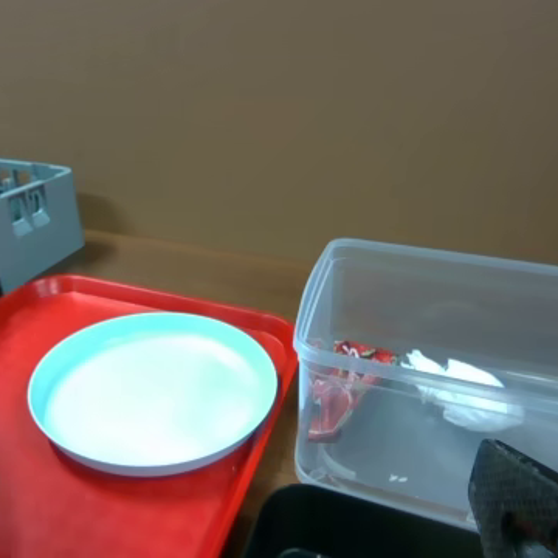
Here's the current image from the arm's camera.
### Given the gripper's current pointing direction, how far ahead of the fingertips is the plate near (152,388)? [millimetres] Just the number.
252

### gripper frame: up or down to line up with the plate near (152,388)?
down

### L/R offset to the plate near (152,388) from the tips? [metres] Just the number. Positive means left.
0.062

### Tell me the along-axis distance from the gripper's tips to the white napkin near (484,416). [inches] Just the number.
5.2

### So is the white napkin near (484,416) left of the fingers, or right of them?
right

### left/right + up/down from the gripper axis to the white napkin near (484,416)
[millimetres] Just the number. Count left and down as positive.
[-130, 100]

